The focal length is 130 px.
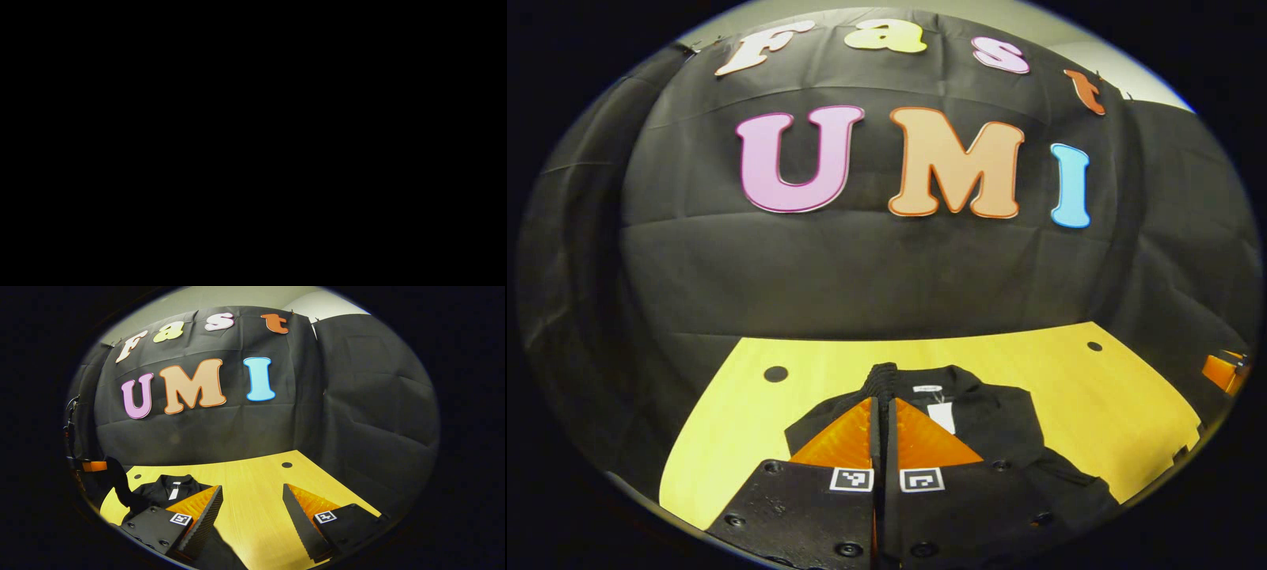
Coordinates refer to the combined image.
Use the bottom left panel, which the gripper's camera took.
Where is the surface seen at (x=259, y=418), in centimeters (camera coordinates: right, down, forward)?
(6.0, -14.7, 74.5)

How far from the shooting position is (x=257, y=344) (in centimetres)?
57.5

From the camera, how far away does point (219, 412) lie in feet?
2.312

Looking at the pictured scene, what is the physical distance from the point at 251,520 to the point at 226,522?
75 millimetres

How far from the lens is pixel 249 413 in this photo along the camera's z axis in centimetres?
73.0

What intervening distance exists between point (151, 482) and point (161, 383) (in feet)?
2.053

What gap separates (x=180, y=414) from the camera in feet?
2.141

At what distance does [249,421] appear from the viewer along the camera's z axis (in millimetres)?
749

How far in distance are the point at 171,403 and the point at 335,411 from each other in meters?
1.040

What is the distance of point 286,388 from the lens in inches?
27.21

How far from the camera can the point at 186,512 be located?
0.083 metres

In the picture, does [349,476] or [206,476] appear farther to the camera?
[349,476]

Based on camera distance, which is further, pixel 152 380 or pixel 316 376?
pixel 316 376

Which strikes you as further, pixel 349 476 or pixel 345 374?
pixel 349 476

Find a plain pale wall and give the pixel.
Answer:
(221, 298)

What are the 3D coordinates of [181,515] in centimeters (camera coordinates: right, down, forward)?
(-5.0, 6.3, 7.1)

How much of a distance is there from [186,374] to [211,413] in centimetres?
29.5

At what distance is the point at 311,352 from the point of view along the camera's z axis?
0.611 metres
